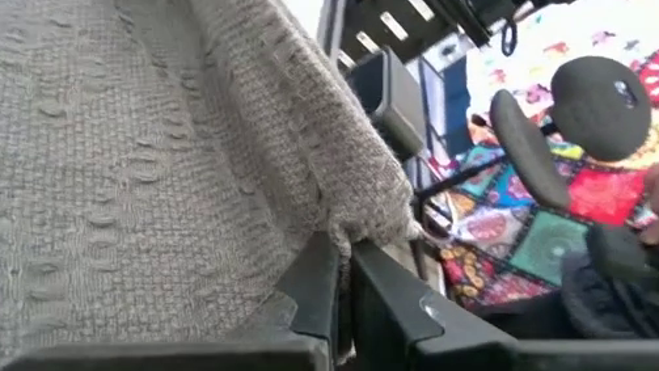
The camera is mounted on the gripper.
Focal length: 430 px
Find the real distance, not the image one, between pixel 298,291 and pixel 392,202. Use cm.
4.1 centimetres.
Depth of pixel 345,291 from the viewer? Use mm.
93 millimetres.
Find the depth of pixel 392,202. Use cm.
10.6 centimetres.
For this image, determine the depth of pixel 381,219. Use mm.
106 millimetres.
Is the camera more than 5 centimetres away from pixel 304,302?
Yes.
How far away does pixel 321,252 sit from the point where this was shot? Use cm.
9.4 centimetres.
